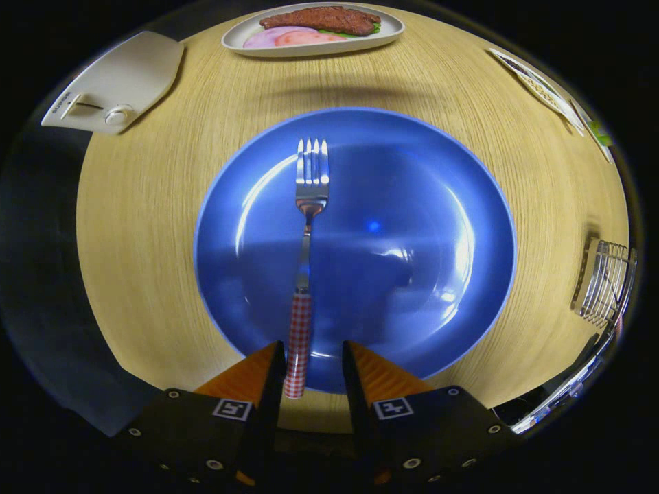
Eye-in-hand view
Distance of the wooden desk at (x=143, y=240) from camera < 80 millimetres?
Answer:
Nope
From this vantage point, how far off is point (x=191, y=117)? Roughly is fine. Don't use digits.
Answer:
One hundred fifty millimetres
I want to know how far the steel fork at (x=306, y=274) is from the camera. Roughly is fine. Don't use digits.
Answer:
One hundred thirty-two millimetres
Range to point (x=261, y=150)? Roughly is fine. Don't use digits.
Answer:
One hundred twenty-one millimetres
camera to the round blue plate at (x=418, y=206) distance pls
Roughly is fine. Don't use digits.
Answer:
One hundred thirty-six millimetres
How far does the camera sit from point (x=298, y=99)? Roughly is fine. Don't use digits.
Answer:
One hundred forty millimetres
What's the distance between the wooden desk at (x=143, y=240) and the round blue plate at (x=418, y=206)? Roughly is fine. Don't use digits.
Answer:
Two hundred fifty millimetres
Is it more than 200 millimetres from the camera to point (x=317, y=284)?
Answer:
Nope
